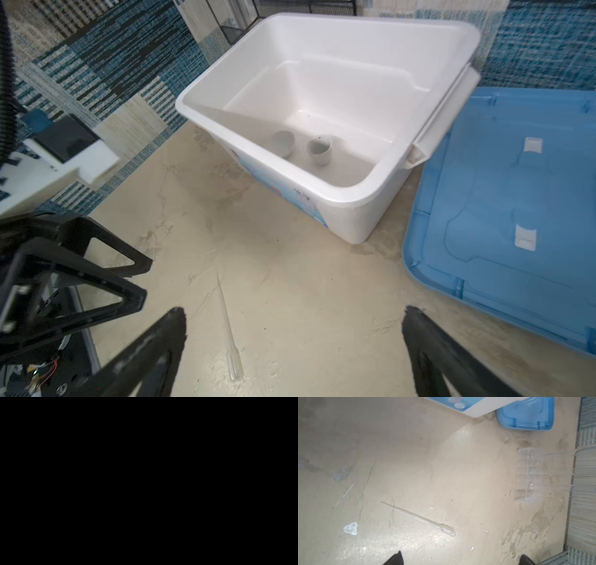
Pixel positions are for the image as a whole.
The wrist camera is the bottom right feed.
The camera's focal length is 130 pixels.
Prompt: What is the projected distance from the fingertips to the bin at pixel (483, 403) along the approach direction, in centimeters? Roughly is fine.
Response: The bin at pixel (483, 403): 17 centimeters.

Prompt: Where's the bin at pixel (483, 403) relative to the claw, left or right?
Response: From what I can see, right.

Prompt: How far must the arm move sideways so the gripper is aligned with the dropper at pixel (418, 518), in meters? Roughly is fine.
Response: 0.07 meters left, roughly.

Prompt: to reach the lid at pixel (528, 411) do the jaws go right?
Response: Yes.

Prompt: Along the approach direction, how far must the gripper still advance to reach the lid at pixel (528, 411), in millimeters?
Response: Roughly 340 millimeters ahead of the tips.

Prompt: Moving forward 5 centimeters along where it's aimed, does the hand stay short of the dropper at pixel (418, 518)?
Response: Yes.

